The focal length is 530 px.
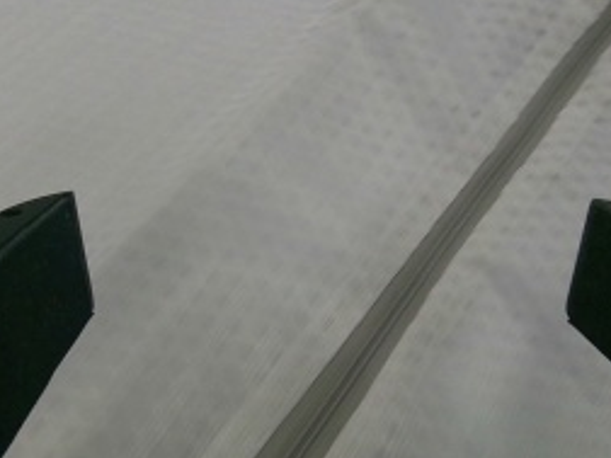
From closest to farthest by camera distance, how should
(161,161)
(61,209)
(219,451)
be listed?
(61,209), (219,451), (161,161)

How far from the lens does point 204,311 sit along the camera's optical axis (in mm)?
145

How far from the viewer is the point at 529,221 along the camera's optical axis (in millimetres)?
173

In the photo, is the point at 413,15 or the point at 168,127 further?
the point at 413,15

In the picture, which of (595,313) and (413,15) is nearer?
(595,313)

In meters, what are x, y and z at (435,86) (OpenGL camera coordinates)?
(0.048, 0.054, -0.198)

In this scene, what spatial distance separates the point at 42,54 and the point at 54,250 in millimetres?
124

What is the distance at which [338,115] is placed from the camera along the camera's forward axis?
184 millimetres

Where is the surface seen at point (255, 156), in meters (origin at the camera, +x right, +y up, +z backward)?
(-0.016, 0.023, -0.170)

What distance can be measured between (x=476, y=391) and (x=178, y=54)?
0.479 ft

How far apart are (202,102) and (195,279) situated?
0.208ft

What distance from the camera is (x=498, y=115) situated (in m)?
0.196

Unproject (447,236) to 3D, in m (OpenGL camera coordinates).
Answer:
(0.045, -0.002, -0.167)

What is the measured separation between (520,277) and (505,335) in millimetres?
20

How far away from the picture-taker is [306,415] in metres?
0.138

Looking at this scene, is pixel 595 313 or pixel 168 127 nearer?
pixel 595 313

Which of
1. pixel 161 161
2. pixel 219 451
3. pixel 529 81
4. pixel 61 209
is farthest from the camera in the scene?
pixel 529 81

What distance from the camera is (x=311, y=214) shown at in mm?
163

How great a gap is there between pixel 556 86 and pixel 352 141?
9.0cm

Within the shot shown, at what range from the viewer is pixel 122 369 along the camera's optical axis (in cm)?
13.4

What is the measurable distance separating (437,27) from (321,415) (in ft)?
0.519

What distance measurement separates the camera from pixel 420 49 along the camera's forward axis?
206 mm

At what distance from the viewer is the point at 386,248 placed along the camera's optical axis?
0.162m
